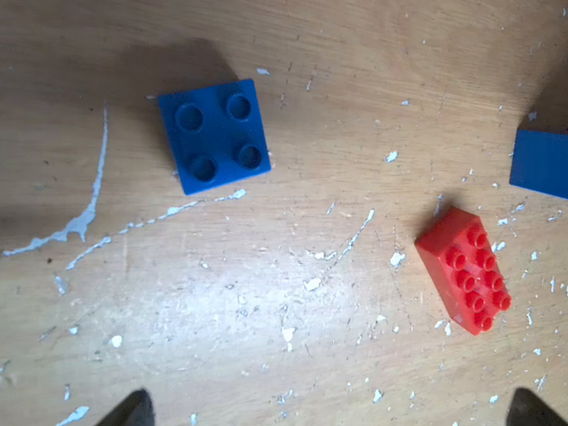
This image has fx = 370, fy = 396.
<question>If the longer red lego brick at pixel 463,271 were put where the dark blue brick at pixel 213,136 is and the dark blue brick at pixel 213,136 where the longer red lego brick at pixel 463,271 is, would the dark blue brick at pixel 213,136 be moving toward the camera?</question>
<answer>no</answer>
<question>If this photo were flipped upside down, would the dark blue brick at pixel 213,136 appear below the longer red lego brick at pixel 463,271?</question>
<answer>yes</answer>
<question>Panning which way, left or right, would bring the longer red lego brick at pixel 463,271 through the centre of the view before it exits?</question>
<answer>right</answer>
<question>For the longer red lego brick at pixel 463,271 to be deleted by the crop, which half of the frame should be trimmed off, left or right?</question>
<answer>right</answer>
